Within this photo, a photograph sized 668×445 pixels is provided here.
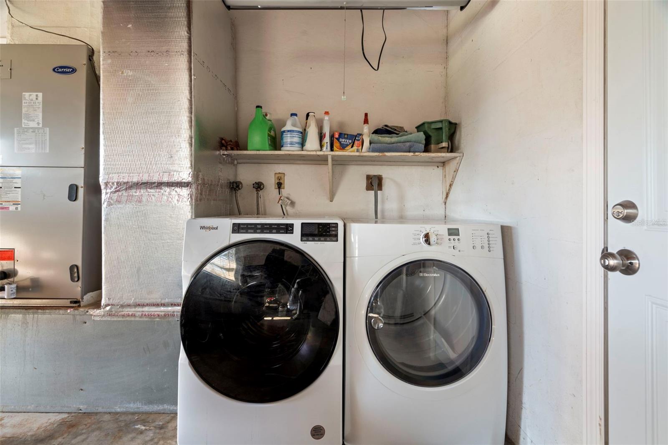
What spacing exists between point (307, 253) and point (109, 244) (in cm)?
103

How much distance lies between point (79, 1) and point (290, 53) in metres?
1.38

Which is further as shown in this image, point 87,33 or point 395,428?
point 87,33

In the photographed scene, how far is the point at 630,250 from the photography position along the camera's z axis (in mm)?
768

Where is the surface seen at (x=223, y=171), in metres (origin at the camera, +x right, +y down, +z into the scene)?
(-0.69, -0.32, 1.63)

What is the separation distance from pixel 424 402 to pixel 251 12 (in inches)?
99.2

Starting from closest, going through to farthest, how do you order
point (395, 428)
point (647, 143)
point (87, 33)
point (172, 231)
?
1. point (647, 143)
2. point (395, 428)
3. point (172, 231)
4. point (87, 33)

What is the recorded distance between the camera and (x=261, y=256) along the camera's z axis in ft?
3.63

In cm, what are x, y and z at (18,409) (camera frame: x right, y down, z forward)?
(-175, 104, 144)

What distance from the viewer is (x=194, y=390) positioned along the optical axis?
3.60 feet

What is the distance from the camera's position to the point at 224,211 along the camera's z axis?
5.45 feet

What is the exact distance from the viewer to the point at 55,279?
144 centimetres

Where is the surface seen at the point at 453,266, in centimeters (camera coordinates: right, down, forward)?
(52, 19, 112)

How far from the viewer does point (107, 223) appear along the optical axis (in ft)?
4.29

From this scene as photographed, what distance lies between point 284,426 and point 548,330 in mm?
1145

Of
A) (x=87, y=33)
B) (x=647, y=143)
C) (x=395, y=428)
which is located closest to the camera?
(x=647, y=143)

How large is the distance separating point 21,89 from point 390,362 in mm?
2405

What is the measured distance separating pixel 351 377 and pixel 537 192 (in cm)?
109

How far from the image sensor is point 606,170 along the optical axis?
83 centimetres

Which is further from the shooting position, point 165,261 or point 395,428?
point 165,261

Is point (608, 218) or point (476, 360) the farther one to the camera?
point (476, 360)

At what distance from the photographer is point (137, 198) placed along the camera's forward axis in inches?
51.3

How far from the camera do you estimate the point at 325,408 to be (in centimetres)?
110
